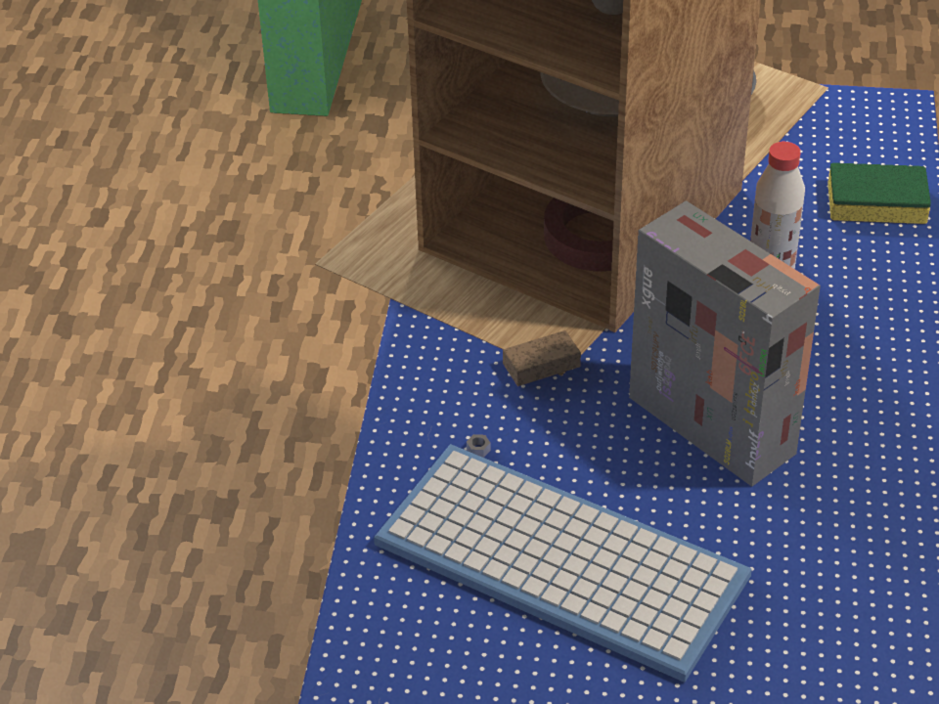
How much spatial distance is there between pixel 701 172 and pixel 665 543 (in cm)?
43.5

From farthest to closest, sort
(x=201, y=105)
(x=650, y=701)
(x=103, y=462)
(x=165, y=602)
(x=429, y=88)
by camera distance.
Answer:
(x=201, y=105), (x=103, y=462), (x=165, y=602), (x=429, y=88), (x=650, y=701)

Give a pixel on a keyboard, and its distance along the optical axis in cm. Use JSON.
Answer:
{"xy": [566, 560], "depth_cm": 165.7}

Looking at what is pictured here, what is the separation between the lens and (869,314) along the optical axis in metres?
1.90

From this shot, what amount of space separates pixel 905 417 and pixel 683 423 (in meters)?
0.21

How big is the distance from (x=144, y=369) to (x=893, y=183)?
1.58 meters

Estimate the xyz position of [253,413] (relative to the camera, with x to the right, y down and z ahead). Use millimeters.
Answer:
(-351, 100, 3141)

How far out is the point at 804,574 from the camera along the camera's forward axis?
166.0 cm

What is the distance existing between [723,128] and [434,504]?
510 millimetres

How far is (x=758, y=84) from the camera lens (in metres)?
2.18

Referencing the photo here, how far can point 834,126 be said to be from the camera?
6.970ft

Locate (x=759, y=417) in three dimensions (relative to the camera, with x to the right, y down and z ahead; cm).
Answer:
(25.2, 5.6, 167.4)

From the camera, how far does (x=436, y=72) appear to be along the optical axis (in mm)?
1861

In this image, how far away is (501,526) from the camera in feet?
5.52

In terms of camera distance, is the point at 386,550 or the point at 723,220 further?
the point at 723,220

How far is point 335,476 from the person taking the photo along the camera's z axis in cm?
303.4

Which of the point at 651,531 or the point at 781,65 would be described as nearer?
the point at 651,531

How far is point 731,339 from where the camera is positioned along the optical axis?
1.65 m
